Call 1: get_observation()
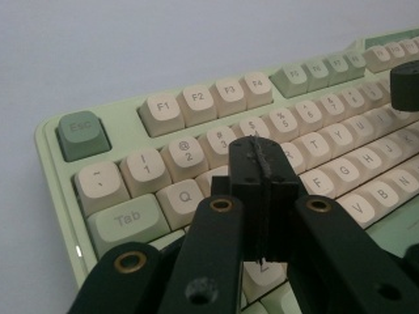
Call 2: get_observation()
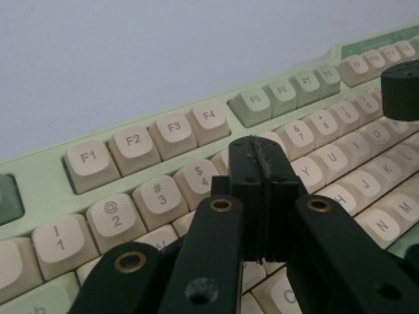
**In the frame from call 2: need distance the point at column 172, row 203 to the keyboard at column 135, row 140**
Just about 1.3 inches.

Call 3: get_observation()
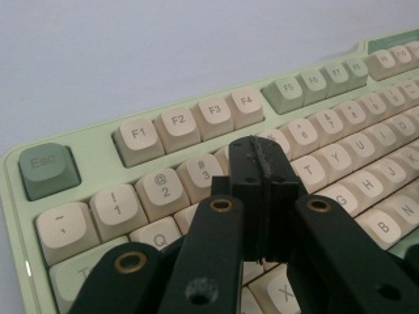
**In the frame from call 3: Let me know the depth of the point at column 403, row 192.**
Looks like 5.4 inches.

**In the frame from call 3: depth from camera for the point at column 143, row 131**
Around 4.9 inches.

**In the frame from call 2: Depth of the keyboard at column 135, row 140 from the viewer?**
Roughly 4.8 inches.

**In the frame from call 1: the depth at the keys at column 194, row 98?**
It's roughly 5.7 inches from the lens.

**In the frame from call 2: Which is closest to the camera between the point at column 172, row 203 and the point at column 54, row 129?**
The point at column 172, row 203 is nearer the lens.

